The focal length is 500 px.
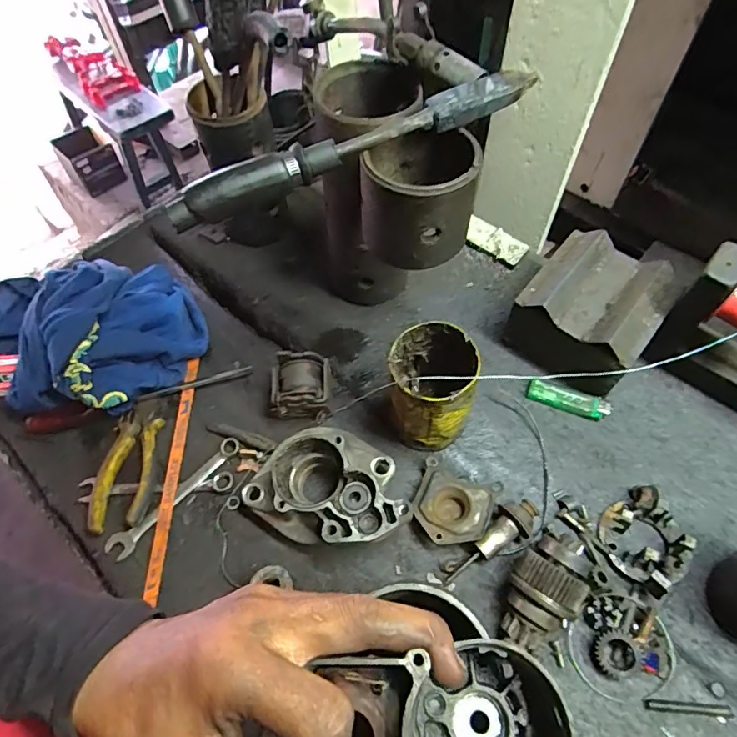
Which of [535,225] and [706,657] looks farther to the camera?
[535,225]

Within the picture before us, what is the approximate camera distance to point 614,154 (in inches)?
35.89

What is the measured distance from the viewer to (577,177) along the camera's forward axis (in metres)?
0.982

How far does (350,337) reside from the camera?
1.853 ft

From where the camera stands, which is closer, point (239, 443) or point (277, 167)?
point (277, 167)

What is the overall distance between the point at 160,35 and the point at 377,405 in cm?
246.2

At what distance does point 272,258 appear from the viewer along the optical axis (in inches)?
25.19

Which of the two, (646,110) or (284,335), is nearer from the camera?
(284,335)

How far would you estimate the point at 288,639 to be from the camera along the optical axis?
210 mm

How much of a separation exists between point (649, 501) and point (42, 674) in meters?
0.441

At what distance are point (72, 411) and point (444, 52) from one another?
48.3cm

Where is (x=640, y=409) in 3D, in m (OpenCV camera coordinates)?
(0.274, 0.042, 0.505)

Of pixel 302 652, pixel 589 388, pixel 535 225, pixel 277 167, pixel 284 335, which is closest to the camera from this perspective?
pixel 302 652

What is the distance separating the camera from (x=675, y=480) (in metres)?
0.469

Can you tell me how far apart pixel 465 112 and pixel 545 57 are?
30.6 centimetres

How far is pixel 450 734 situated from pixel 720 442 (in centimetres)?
38.5

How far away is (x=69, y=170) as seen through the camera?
7.926 ft

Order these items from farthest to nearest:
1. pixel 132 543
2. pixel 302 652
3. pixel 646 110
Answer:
1. pixel 646 110
2. pixel 132 543
3. pixel 302 652

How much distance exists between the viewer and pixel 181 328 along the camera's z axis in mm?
541

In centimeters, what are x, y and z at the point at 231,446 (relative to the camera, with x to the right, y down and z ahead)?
(-13.8, 7.9, 50.6)

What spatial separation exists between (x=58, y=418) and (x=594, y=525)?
1.755ft

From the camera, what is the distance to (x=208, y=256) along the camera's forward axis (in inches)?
25.79

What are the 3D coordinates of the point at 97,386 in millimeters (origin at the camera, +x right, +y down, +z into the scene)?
(-260, 17, 481)
